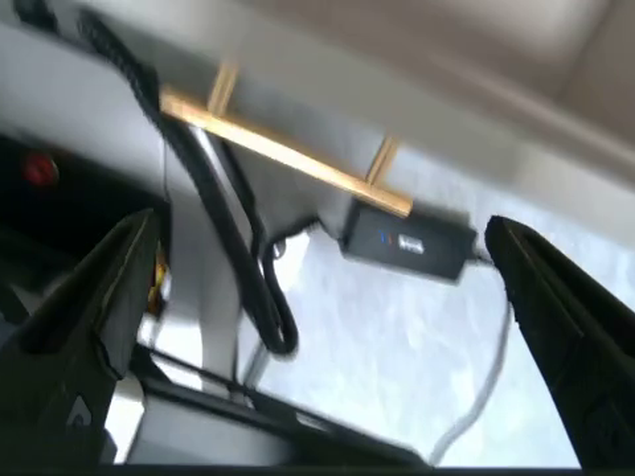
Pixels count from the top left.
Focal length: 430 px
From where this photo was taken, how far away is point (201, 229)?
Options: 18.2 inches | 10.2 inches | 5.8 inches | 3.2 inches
18.2 inches
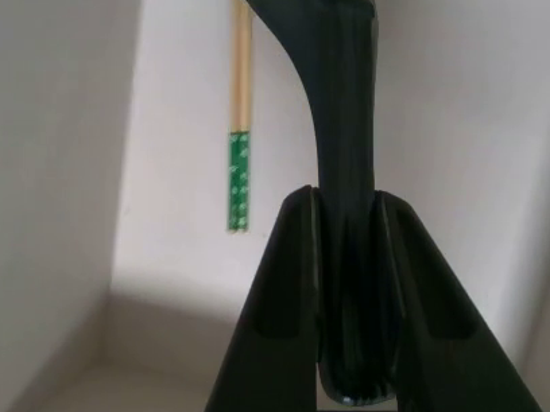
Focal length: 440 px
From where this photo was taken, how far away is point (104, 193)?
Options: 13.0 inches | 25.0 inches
13.0 inches
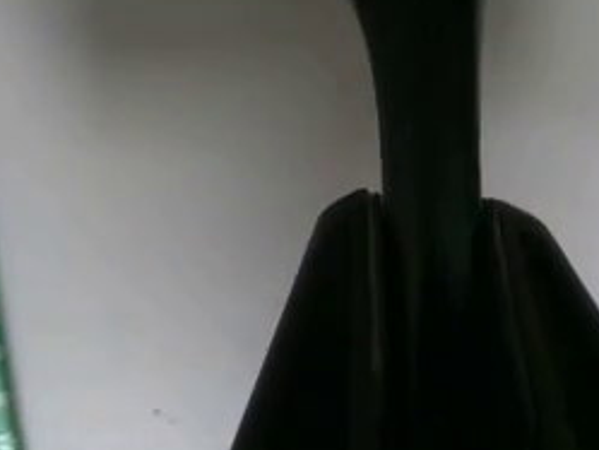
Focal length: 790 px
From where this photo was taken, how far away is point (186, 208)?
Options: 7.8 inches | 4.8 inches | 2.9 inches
7.8 inches
